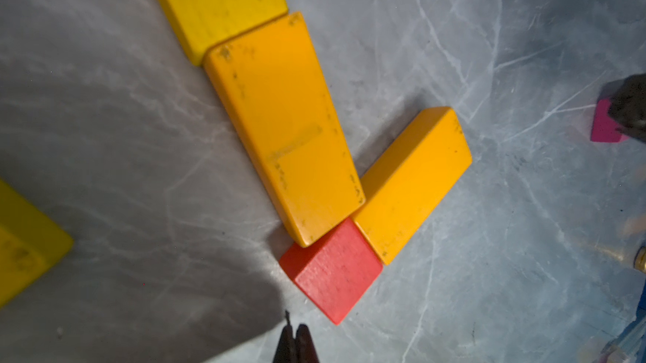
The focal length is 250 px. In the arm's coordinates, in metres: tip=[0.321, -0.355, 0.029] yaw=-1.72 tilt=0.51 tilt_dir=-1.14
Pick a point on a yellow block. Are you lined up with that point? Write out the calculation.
Yellow block: at (219, 10)
Spot straight below the gripper: (285, 319)
Offset right in the picture ~ -0.023 m
Offset up in the picture ~ 0.100 m
Picture right, in the arm's axes = (cos(yaw), sin(yaw)) = (cos(-1.72), sin(-1.72)) = (-0.149, -0.989)
Picture up, in the arm's axes = (-sin(yaw), cos(yaw)) = (0.989, -0.149)
Move = offset right * picture right + offset up * picture up = -0.023 * (-0.149, -0.989) + 0.100 * (0.989, -0.149) = (0.102, 0.008) m
Target = tip + move = (0.321, -0.355) + (0.102, 0.008) = (0.423, -0.347) m
Length of the move = sqrt(0.102**2 + 0.008**2) = 0.102 m
Lined up (within 0.02 m)? 0.102 >= 0.02, so no
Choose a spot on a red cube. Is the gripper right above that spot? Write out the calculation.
Red cube: at (333, 271)
Spot straight below the gripper: (285, 319)
Offset right in the picture ~ 0.014 m
Offset up in the picture ~ 0.024 m
Picture right, in the arm's axes = (cos(yaw), sin(yaw)) = (cos(-1.72), sin(-1.72)) = (-0.149, -0.989)
Picture up, in the arm's axes = (-sin(yaw), cos(yaw)) = (0.989, -0.149)
Move = offset right * picture right + offset up * picture up = 0.014 * (-0.149, -0.989) + 0.024 * (0.989, -0.149) = (0.022, -0.017) m
Target = tip + move = (0.321, -0.355) + (0.022, -0.017) = (0.343, -0.372) m
Length of the move = sqrt(0.022**2 + (-0.017)**2) = 0.028 m
Lined up (within 0.02 m)? 0.028 >= 0.02, so no
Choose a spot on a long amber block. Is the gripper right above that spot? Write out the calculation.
Long amber block: at (284, 126)
Spot straight below the gripper: (285, 319)
Offset right in the picture ~ -0.006 m
Offset up in the picture ~ 0.074 m
Picture right, in the arm's axes = (cos(yaw), sin(yaw)) = (cos(-1.72), sin(-1.72)) = (-0.149, -0.989)
Picture up, in the arm's axes = (-sin(yaw), cos(yaw)) = (0.989, -0.149)
Move = offset right * picture right + offset up * picture up = -0.006 * (-0.149, -0.989) + 0.074 * (0.989, -0.149) = (0.074, -0.005) m
Target = tip + move = (0.321, -0.355) + (0.074, -0.005) = (0.395, -0.360) m
Length of the move = sqrt(0.074**2 + (-0.005)**2) = 0.074 m
Lined up (within 0.02 m)? 0.074 >= 0.02, so no
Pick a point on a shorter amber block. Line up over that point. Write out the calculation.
Shorter amber block: at (415, 179)
Spot straight below the gripper: (285, 319)
Offset right in the picture ~ 0.051 m
Offset up in the picture ~ 0.055 m
Picture right, in the arm's axes = (cos(yaw), sin(yaw)) = (cos(-1.72), sin(-1.72)) = (-0.149, -0.989)
Picture up, in the arm's axes = (-sin(yaw), cos(yaw)) = (0.989, -0.149)
Move = offset right * picture right + offset up * picture up = 0.051 * (-0.149, -0.989) + 0.055 * (0.989, -0.149) = (0.047, -0.059) m
Target = tip + move = (0.321, -0.355) + (0.047, -0.059) = (0.368, -0.414) m
Length of the move = sqrt(0.047**2 + (-0.059)**2) = 0.075 m
Lined up before moving (within 0.02 m)? 0.075 >= 0.02, so no
